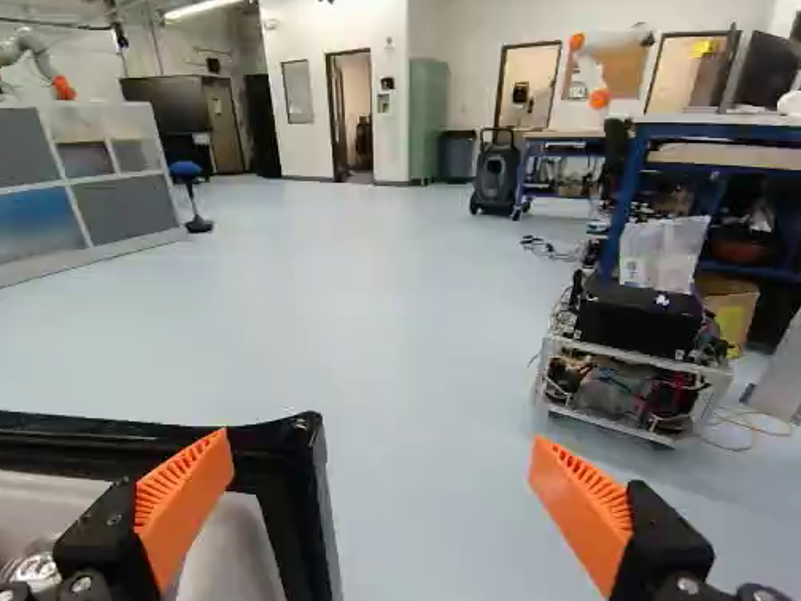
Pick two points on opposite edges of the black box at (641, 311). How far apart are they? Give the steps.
Actual size ≈ 21.1 cm
Edge pixels: (633, 350), (646, 287)
Apparent size = √((646 - 633)² + (350 - 287)²) = 64 px
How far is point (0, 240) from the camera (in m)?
2.776
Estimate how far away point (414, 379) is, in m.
1.739
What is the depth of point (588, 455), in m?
1.316
